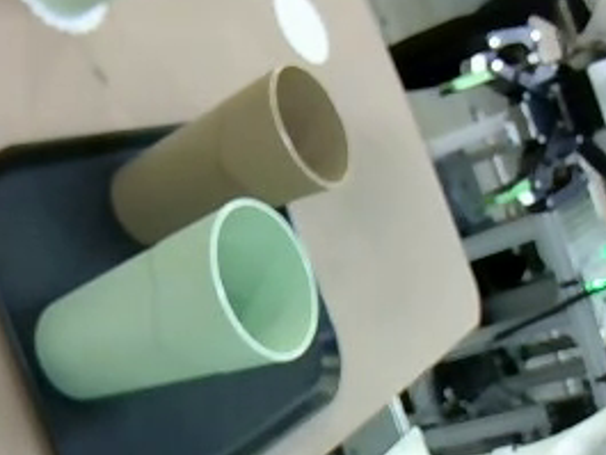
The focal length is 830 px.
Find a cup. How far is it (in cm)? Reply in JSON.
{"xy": [216, 298], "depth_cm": 39.4}
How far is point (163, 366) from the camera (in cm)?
44.4
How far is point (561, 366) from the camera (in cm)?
257.7
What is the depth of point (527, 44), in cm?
61.5
